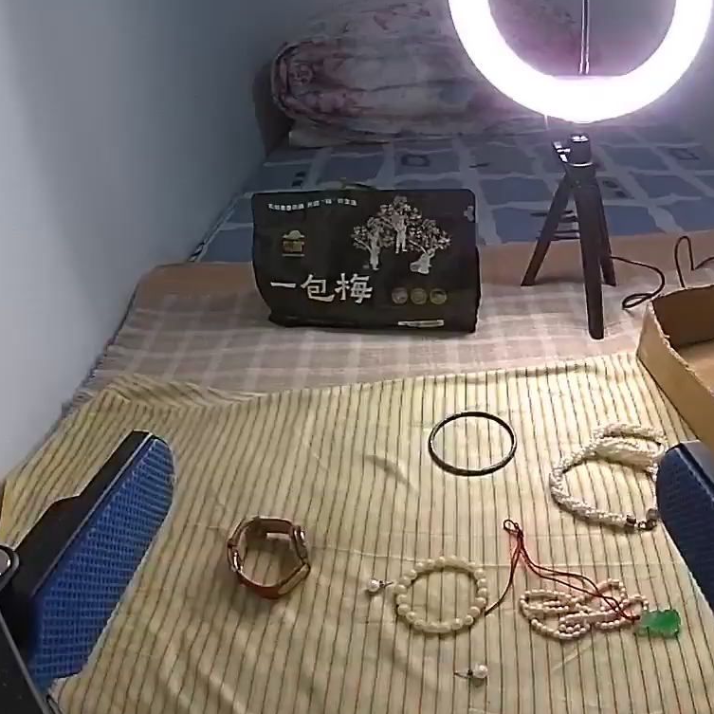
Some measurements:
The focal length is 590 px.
For a 10 inches opening, is the black printed bag at <351, 256> narrow enough?
yes
Not the pixel distance, the real one: how far is the black printed bag at <351, 256> from the tripod at <577, 183> (inches)?
~9.6 inches
Length of the black printed bag at <351, 256> (inches)?
~9.4 inches
How far does the camera sit from the black printed bag at <351, 256> (inches)?
~23.6 inches
